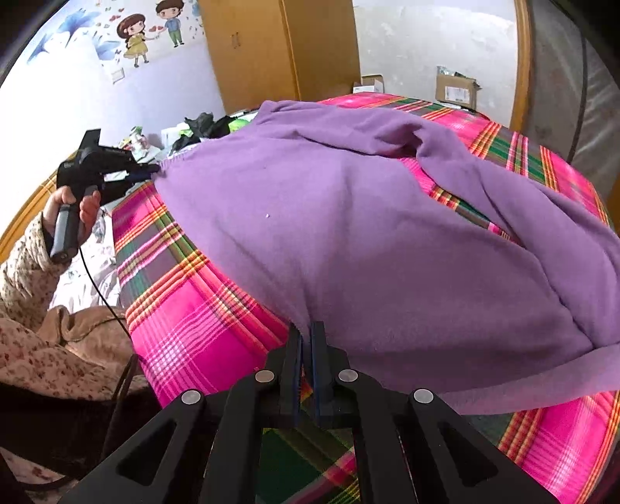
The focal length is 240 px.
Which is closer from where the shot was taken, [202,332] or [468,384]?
[468,384]

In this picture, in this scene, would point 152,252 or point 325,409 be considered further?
point 152,252

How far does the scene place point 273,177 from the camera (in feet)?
0.785

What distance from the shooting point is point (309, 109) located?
33.8 cm

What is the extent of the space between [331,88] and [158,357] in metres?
1.428

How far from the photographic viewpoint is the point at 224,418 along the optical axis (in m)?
0.055

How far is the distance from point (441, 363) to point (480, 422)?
47mm

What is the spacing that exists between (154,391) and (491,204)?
0.323 meters

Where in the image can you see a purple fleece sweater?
(349, 233)

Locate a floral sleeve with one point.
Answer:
(23, 271)

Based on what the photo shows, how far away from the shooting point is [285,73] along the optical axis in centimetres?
88.6

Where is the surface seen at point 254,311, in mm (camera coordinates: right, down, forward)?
(-36, 29, 152)

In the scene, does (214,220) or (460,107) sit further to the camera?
(460,107)

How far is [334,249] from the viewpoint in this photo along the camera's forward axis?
0.166 m

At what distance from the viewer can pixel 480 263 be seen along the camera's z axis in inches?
5.55

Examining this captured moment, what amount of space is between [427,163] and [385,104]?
0.372 meters

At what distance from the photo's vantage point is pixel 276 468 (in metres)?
0.091

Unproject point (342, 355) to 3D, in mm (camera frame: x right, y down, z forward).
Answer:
(14, 36, 91)

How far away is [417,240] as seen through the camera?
16.2 cm
